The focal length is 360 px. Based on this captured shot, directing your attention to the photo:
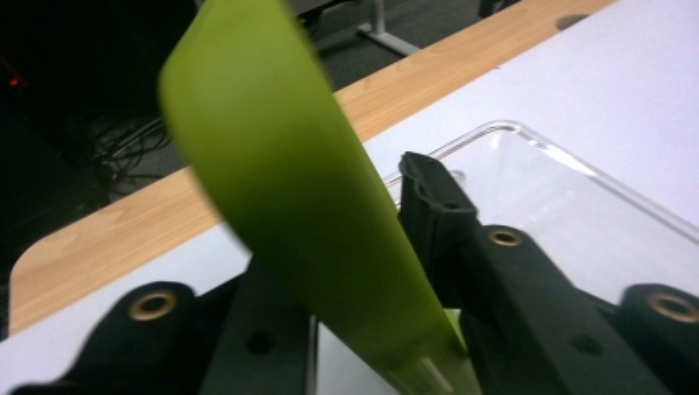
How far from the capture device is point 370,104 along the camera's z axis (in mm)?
328

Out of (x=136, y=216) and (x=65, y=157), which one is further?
(x=65, y=157)

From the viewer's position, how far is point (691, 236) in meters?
0.182

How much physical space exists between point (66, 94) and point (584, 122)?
176.9 centimetres

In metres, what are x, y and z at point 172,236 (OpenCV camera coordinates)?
(-0.127, 0.028, 0.256)

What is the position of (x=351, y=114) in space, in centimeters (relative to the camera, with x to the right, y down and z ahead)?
(0.2, -7.5, 32.2)

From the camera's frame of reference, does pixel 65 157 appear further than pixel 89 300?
Yes

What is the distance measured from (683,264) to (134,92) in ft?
5.208

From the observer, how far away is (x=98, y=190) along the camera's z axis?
4.018ft

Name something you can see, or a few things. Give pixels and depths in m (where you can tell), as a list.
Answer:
- tray [577, 188]: 0.211 m
- green packet [279, 196]

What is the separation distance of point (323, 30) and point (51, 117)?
1275mm

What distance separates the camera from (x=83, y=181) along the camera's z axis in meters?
1.168

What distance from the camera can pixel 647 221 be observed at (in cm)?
19.1

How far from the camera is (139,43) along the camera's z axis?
3.909ft

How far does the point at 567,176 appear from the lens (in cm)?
21.7

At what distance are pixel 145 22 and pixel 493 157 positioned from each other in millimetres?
1379

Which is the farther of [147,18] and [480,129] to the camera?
[147,18]

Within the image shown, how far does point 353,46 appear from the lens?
67.51 inches
